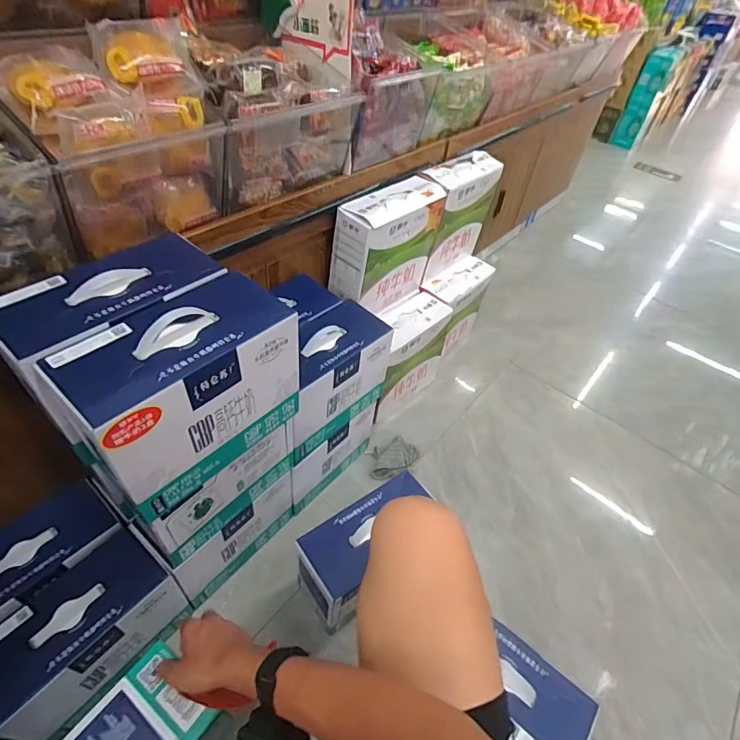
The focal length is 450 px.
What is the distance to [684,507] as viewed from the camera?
1.13 meters

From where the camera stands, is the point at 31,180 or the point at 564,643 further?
the point at 564,643

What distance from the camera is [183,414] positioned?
1.717 feet

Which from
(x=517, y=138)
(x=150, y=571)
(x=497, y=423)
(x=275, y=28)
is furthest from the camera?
(x=517, y=138)

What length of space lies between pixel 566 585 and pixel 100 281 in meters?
1.04

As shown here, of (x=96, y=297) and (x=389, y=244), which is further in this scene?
(x=389, y=244)

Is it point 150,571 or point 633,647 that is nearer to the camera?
point 150,571

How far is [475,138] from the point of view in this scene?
1.21m

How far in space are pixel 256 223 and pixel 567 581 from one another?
97.5 cm

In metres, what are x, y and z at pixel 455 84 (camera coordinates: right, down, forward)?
(0.192, -0.641, 1.001)

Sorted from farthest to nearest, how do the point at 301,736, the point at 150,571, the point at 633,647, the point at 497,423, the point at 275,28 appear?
the point at 497,423 → the point at 633,647 → the point at 275,28 → the point at 150,571 → the point at 301,736

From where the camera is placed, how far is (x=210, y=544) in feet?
2.63

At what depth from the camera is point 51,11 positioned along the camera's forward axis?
610 millimetres

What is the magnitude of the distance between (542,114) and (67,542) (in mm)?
1732

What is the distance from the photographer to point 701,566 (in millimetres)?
1038

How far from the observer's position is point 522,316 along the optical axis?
1.58 meters

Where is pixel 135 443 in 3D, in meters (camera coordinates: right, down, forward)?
(-0.257, 0.081, 0.489)

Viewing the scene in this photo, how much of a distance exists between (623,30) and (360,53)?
47.14 inches

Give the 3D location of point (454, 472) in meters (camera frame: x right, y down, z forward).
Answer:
(0.213, 0.259, 1.122)

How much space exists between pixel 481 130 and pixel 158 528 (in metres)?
1.21

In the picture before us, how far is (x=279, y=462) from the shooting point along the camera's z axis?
84.0 centimetres

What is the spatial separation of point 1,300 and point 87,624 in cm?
50.1

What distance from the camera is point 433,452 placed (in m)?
1.17
